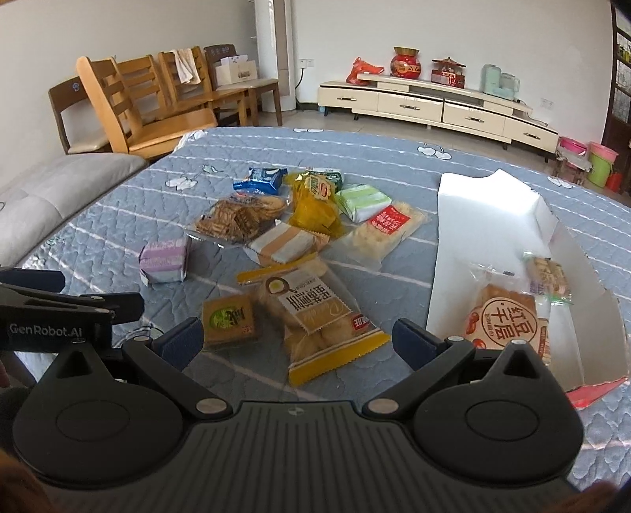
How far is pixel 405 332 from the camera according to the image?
106 mm

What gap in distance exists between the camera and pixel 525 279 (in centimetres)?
20.1

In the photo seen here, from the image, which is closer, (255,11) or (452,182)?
(452,182)

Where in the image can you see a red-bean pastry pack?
(504, 322)

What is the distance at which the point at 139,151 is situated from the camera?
0.808 meters

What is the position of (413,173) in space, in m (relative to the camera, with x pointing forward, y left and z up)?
(0.351, -0.138, 0.106)

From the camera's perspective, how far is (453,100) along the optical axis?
1.861 m

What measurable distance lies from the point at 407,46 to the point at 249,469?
2.621m

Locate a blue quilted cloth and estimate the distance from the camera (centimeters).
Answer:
[118,237], 27.9 centimeters

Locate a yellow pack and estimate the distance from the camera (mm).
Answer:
[314,209], 257 mm

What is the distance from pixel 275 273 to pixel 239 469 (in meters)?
0.163

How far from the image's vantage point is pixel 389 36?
1.832m

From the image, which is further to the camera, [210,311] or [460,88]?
[460,88]

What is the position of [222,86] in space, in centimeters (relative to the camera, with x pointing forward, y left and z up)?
(185.6, 61.6, 125.3)

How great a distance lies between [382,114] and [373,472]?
2.431m

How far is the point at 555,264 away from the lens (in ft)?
0.695

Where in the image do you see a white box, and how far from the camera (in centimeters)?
[473,221], 27.0 centimeters

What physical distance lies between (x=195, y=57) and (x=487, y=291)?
2.319 meters

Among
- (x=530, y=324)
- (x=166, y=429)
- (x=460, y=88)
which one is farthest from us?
(x=460, y=88)

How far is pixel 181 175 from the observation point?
0.388 meters

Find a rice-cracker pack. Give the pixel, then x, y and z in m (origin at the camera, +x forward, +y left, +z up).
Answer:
(389, 229), at (0.250, -0.073, 0.023)

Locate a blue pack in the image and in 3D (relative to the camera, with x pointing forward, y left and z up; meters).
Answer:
[260,180], at (0.322, 0.051, 0.086)

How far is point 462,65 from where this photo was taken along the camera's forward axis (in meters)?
1.676
